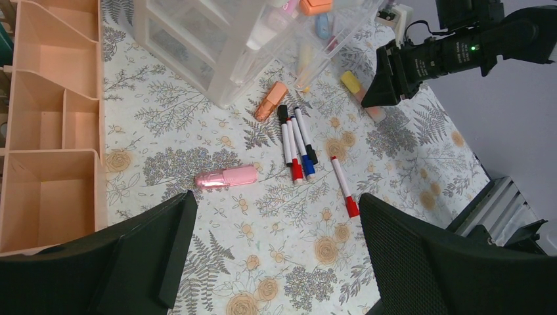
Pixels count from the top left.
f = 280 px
What distance separates the point at (x=133, y=276) from the camera? Answer: Estimated at 8.6cm.
How far is the point at (x=318, y=289) from where the picture was taken? Answer: It's 39.7cm away.
distance from camera to the point at (x=154, y=155)? Answer: The depth is 36.5cm.
what's the gap in depth from the point at (x=465, y=274) to the point at (x=537, y=237) Answer: 34.5cm, approximately.
What depth does the camera see the point at (x=155, y=28) at? Answer: 37.0cm or so.
